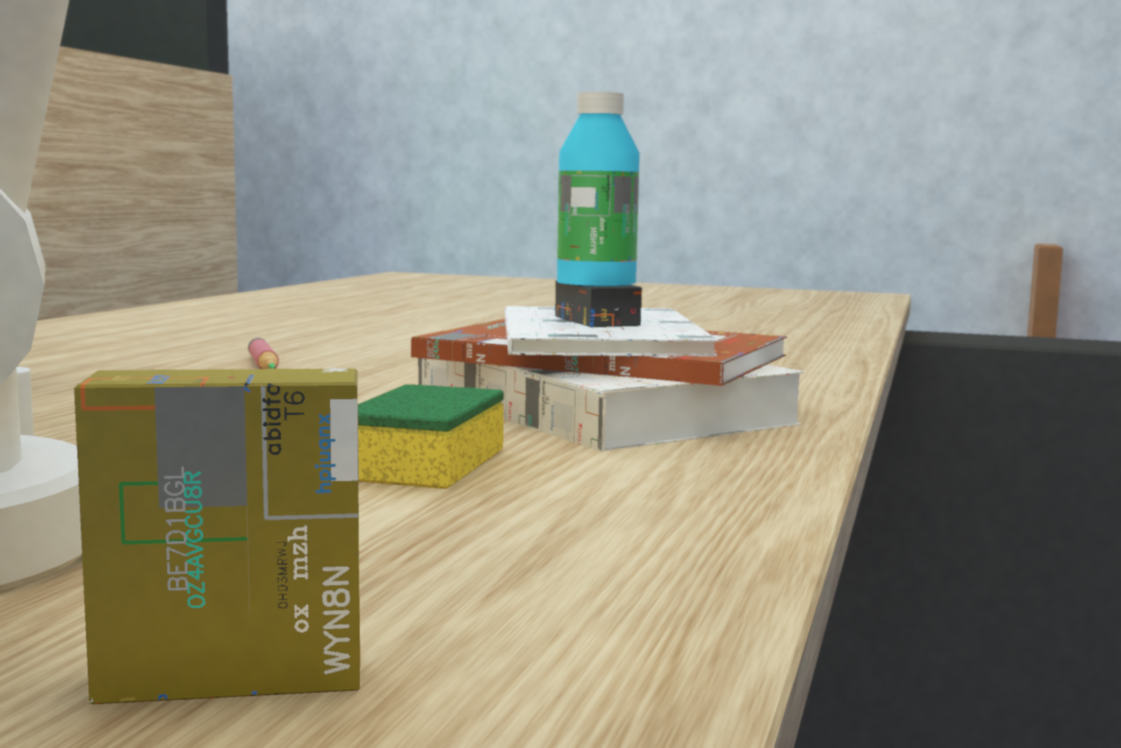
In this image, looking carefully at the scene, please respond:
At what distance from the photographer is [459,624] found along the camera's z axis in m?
0.386

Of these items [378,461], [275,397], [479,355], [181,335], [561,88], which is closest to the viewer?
[275,397]

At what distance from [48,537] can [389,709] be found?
0.172 metres

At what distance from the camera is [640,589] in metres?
0.423

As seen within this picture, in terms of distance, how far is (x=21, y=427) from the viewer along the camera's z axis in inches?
22.93

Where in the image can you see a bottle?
(598, 195)

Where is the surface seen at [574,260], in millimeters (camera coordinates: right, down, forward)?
(9, -72, 742)

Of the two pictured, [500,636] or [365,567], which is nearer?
[500,636]

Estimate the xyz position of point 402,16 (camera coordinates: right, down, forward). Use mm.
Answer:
(-418, -946, 3078)

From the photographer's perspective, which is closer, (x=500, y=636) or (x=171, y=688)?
(x=171, y=688)

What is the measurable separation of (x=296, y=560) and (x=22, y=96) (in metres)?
0.211

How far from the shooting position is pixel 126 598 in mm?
318

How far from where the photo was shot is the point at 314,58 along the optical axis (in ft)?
10.471

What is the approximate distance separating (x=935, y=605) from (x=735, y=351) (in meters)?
1.007

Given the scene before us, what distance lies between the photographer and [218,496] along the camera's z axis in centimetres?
31.8

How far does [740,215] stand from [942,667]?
4.836 feet

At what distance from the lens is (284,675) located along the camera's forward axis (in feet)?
1.079

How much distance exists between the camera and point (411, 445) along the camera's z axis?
55.7 cm
